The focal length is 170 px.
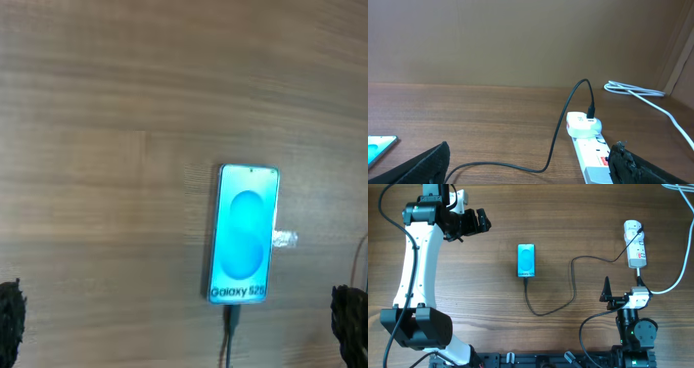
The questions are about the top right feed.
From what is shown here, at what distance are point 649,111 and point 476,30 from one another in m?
0.61

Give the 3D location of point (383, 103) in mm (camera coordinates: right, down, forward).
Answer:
(-436, 37, 489)

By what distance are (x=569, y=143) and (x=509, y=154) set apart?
0.445 feet

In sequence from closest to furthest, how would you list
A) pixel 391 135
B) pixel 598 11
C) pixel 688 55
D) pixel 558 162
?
pixel 558 162 → pixel 391 135 → pixel 598 11 → pixel 688 55

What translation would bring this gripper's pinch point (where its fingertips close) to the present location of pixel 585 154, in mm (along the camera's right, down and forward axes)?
(105, 84, 213)

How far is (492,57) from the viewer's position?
59.5 centimetres

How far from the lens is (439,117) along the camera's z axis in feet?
1.44

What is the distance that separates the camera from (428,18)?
534 millimetres

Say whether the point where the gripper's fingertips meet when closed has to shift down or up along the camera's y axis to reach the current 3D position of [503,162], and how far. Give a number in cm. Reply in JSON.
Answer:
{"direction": "down", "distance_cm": 10.1}

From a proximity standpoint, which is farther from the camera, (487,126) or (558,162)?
(487,126)

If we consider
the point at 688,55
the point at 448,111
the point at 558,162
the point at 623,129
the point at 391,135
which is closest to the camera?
the point at 558,162

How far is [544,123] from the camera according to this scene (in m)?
0.43

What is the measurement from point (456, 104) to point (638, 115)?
548mm

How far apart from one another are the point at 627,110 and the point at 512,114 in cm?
35.6

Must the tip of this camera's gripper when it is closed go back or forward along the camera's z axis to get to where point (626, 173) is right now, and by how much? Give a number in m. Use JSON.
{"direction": "back", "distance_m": 0.017}

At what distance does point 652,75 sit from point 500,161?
0.66 m

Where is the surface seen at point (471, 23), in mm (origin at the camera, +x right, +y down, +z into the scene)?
(-191, -223, 544)

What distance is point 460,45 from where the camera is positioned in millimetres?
573

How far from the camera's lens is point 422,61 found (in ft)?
1.95

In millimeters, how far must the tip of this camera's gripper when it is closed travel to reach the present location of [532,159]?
249

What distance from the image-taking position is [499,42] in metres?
0.57

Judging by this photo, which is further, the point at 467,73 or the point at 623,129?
the point at 467,73

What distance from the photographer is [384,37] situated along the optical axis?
55.7 centimetres

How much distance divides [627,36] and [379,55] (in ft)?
2.88

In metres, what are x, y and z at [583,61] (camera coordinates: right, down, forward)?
(0.198, -0.110, 0.609)

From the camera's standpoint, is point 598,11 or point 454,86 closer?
point 598,11

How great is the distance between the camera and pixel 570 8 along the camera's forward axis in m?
0.53
